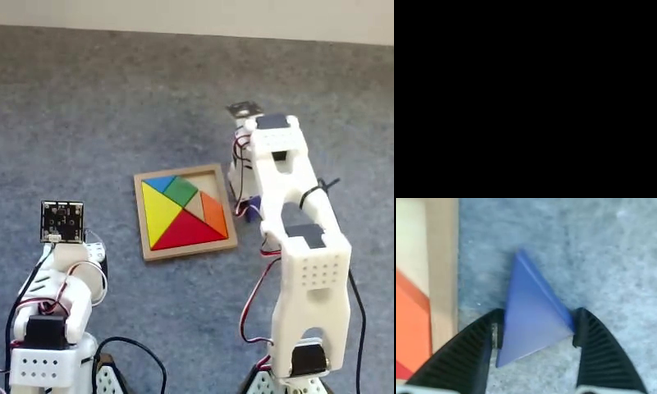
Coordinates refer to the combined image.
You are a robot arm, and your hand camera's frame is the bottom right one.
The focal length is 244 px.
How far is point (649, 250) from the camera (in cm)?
10.0
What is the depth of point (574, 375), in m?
0.138
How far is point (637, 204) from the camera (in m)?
0.091
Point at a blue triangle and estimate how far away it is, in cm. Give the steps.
Pixel: (527, 298)
Edges: (505, 307), (571, 317)
Size in the image = sqrt((571 - 505)^2 + (317 - 307)^2) = 67 px
Physical size ≈ 3.0 cm
Depth = focal length * physical size / size in the image = 244 * 3.0 / 67 = 10.9 cm
